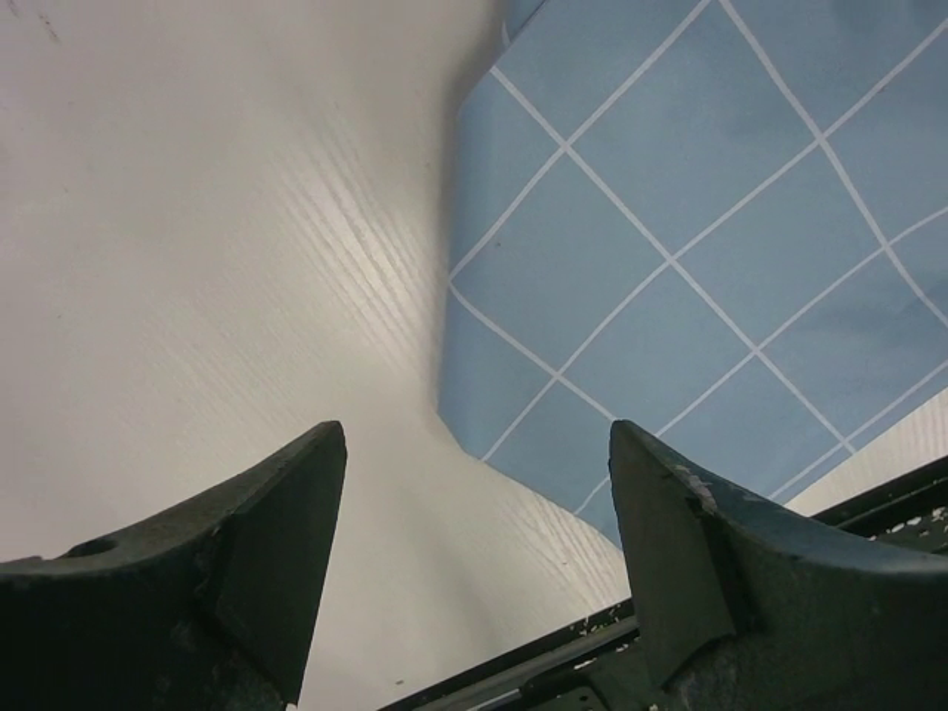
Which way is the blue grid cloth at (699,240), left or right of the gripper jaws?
right

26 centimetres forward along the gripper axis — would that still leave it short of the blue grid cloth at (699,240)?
No.

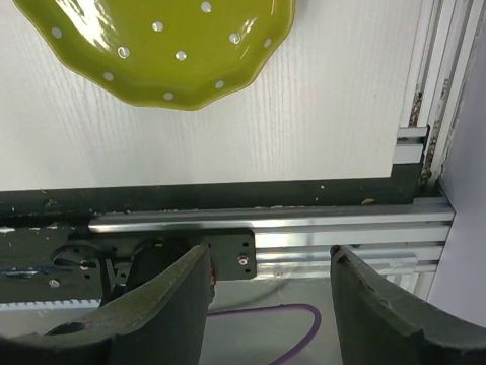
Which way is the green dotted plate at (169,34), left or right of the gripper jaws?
left

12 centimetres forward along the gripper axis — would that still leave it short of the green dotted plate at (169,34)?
Yes.

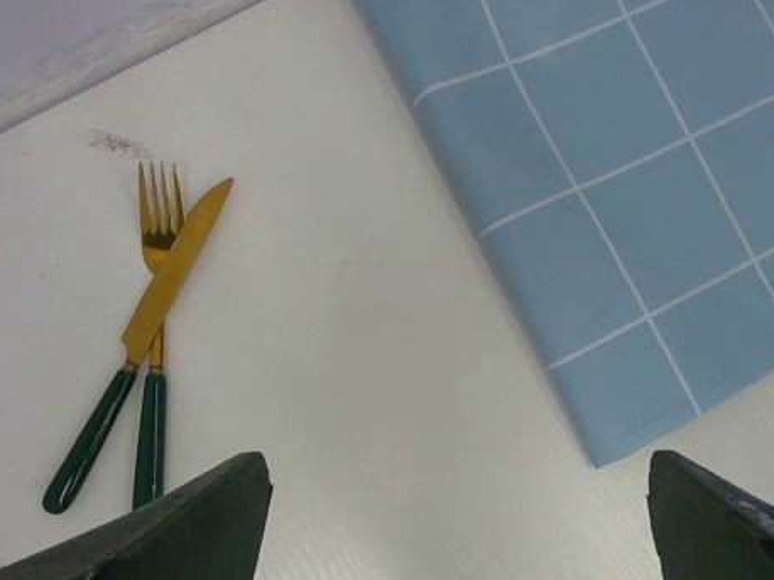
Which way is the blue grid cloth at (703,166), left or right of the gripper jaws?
right

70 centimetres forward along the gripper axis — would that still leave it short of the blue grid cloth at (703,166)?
No.

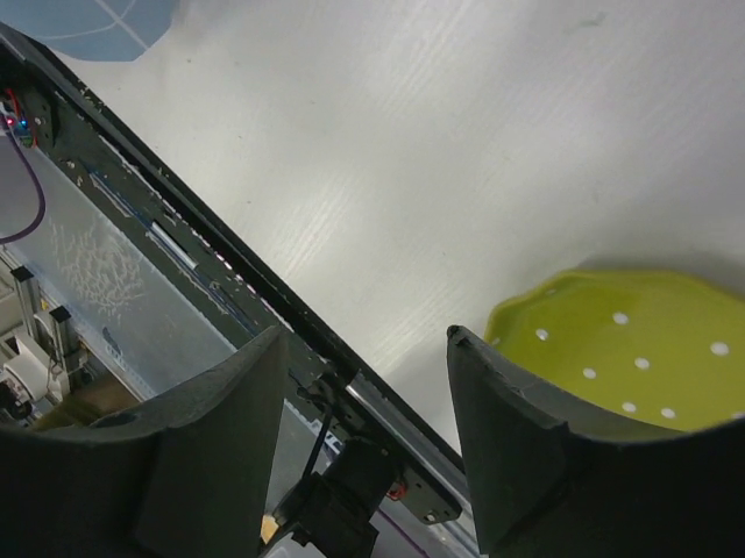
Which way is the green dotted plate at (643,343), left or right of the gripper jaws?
right

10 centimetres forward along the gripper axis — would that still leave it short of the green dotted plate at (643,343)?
No.

